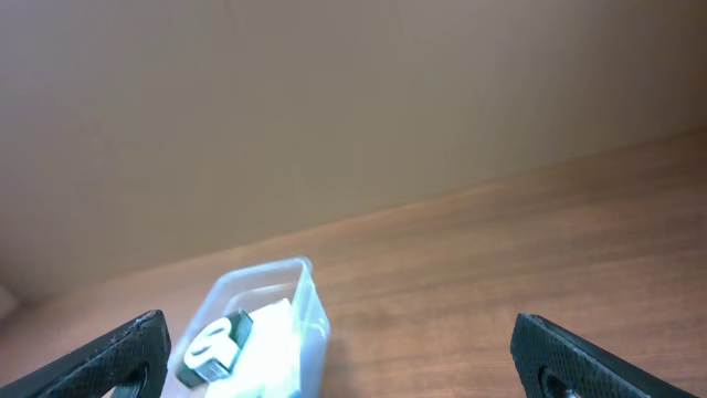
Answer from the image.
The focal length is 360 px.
Measured sideways from the fingers, the position of the container near (251, 287) is 0.129 m left.
The approach-axis offset between the TCP and the container near (251, 287) is 0.296 m.
